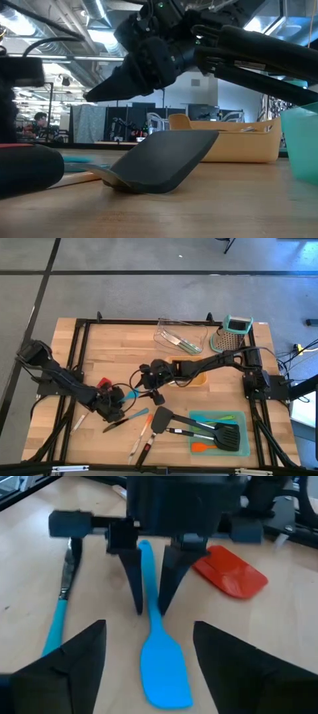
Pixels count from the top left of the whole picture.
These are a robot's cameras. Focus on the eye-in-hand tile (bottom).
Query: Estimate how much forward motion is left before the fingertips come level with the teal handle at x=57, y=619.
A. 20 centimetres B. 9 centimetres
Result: B.
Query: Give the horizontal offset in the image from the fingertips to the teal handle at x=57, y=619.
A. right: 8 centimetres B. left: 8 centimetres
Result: B.
